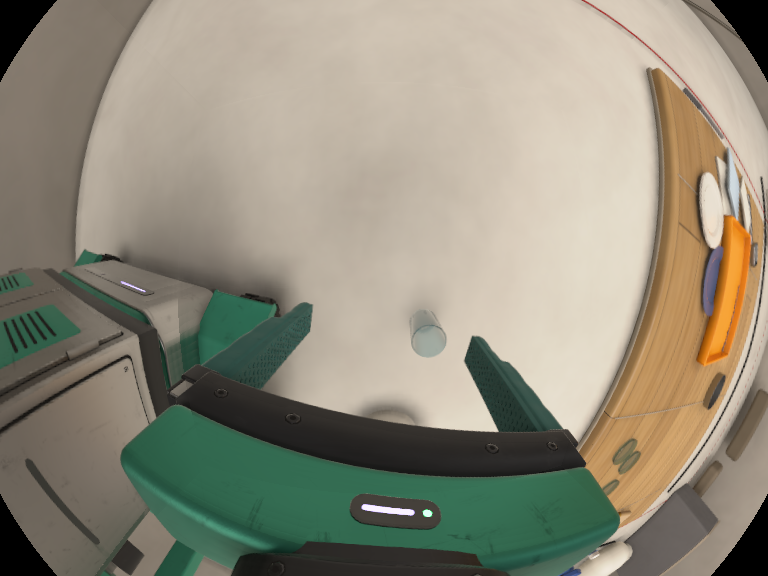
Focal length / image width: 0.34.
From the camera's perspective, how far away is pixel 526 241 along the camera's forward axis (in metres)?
0.363

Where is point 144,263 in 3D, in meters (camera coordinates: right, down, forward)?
(-0.519, -0.053, 0.400)

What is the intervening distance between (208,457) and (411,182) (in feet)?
1.230

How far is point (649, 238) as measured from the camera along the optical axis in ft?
1.118

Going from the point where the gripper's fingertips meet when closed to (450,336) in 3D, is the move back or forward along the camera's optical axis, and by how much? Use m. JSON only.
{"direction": "forward", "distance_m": 0.193}

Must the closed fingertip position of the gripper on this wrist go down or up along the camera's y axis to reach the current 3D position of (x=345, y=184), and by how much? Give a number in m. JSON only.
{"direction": "up", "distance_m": 0.187}

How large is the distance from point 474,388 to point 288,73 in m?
0.634

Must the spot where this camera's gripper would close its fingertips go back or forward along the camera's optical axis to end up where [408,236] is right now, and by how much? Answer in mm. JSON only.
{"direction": "forward", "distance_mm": 166}

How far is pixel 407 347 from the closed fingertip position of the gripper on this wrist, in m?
0.210

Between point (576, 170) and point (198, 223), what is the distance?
2.189 feet

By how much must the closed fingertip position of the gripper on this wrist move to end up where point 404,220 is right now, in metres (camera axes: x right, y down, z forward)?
(0.024, -0.133, 0.161)

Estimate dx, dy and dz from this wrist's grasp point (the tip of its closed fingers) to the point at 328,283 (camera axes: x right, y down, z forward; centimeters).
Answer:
(-8.9, -4.4, 18.5)

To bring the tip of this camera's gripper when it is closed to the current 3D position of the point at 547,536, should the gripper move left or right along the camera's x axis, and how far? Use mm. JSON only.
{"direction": "right", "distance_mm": 31}

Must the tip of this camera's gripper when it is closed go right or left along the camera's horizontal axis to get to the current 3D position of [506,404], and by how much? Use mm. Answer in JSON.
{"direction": "right", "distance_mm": 60}

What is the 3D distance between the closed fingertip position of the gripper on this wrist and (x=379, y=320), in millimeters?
194

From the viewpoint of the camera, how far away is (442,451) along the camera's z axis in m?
0.061

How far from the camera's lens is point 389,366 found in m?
0.413

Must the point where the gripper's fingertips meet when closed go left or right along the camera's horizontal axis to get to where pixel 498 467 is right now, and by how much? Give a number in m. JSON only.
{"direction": "right", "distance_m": 0.026}

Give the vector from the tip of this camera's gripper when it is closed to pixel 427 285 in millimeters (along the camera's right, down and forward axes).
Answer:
(59, -41, 179)

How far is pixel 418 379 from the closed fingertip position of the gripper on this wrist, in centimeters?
24.6
